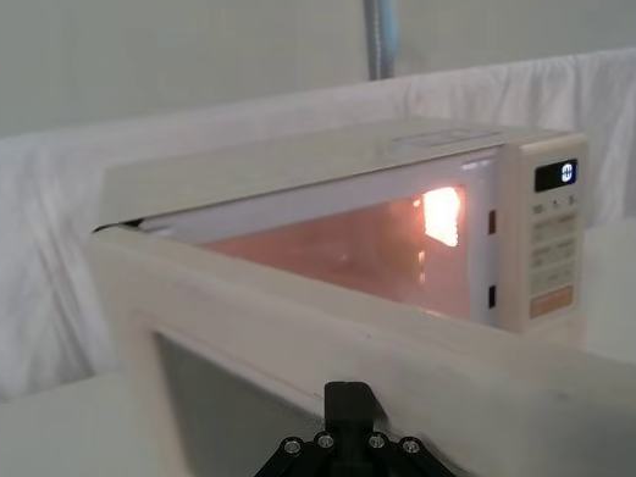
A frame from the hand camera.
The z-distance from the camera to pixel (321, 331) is 182 millimeters.
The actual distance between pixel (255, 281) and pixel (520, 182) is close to 301 millimeters.
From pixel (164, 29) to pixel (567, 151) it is 698 millimeters.
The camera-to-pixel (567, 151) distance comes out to 436 millimeters.
